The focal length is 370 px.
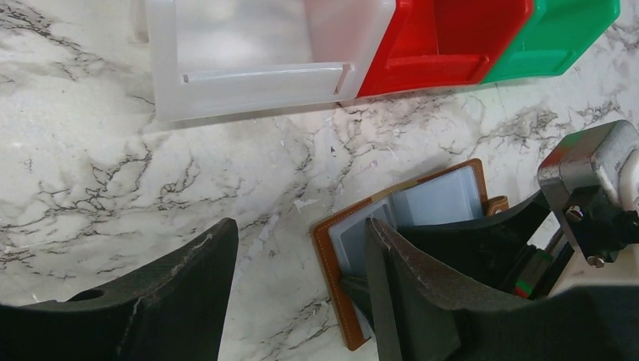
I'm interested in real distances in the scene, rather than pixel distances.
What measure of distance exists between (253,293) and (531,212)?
17.6 cm

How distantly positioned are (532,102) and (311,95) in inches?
10.95

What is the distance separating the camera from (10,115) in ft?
0.583

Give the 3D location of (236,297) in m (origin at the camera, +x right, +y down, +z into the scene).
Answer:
(-0.053, 0.075, 0.236)

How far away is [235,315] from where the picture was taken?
23.7 cm

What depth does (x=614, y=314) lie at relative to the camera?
1.28 inches

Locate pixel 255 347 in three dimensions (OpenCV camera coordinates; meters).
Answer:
(-0.043, 0.112, 0.244)

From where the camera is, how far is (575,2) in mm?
314

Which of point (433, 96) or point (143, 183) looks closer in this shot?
point (143, 183)

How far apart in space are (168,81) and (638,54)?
605 millimetres

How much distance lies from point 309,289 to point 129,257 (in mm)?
119

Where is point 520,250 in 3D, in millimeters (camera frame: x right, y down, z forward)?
(120, 42, 217)

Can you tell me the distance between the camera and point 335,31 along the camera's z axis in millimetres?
224

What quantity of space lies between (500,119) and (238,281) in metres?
0.286

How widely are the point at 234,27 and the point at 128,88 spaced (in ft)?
0.241

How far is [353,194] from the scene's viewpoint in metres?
0.276

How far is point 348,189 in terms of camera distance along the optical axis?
27.4 centimetres

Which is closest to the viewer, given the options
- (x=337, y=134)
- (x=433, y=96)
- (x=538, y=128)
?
(x=337, y=134)

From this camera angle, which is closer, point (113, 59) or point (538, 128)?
point (113, 59)

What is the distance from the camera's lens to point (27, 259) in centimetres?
18.3

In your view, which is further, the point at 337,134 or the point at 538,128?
the point at 538,128

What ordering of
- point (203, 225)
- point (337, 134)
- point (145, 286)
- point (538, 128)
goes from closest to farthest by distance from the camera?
point (145, 286) < point (203, 225) < point (337, 134) < point (538, 128)

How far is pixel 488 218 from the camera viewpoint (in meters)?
0.235
